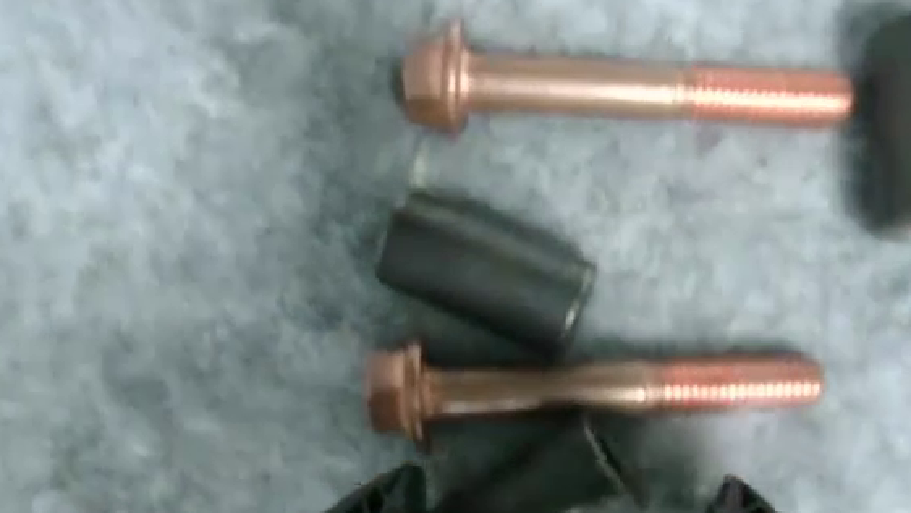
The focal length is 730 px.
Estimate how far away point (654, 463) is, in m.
0.125
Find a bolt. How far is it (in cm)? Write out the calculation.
Pixel: (411, 395)
Opposite edges: (366, 392), (788, 405)
Size in the image = √((788 - 366)² + (405 - 392)²) = 422 px
Real size ≈ 7.0 cm
Distance from the camera = focal length · real size / size in the image = 730 · 7.0 / 422 = 12.1 cm
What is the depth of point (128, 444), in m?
0.134
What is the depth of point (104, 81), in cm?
13.9
